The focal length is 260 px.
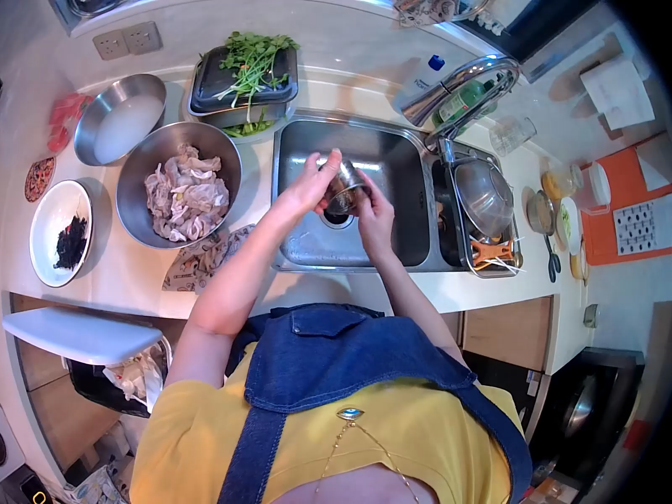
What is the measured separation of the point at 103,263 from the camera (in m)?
0.376

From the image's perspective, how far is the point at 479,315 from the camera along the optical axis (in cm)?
126.0

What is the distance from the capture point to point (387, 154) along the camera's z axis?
0.751 metres

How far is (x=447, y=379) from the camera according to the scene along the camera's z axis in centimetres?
22.5

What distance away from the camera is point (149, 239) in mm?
371

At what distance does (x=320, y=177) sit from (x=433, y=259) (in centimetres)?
41.4

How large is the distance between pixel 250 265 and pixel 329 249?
18.27 inches

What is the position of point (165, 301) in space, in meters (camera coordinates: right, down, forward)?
(-0.329, 0.098, 0.414)

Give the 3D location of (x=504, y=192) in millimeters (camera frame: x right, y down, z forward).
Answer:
(495, -169, 616)

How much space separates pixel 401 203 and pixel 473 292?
13.32 inches

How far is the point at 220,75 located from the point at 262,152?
0.196m

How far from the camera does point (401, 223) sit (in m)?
0.755

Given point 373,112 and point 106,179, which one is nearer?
point 106,179

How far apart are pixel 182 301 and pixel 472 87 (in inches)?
32.82

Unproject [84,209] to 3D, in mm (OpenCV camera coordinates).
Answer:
(-561, -100, 365)

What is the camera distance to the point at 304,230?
0.740 meters

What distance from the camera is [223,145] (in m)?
0.439

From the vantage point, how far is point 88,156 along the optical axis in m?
0.318

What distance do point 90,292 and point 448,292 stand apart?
0.846m
